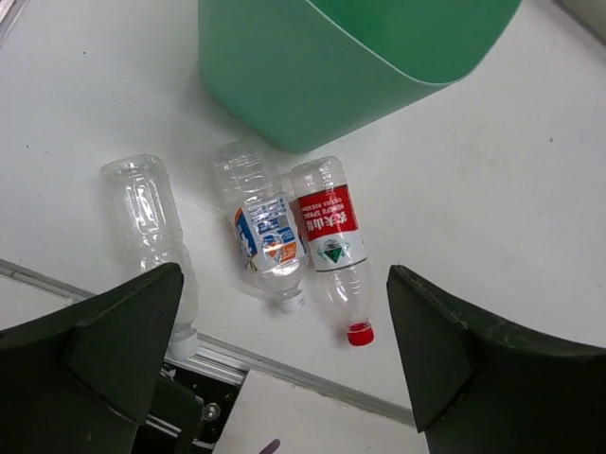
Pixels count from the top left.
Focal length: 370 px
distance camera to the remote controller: no remote controller visible
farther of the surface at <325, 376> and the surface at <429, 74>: the surface at <325, 376>
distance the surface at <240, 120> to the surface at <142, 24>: 15.0 centimetres
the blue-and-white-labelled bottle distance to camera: 39.0 centimetres
